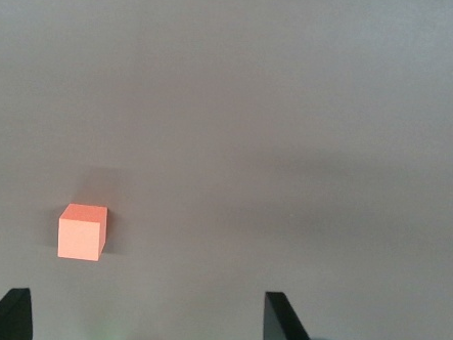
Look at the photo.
Compared with the jaws, is the orange block on the left or the right?
Options: right | left
left
How far must the jaws travel forward to reach the level of the orange block?
Options: 96.0 centimetres | 148.4 centimetres | 62.1 centimetres | 40.2 centimetres
40.2 centimetres
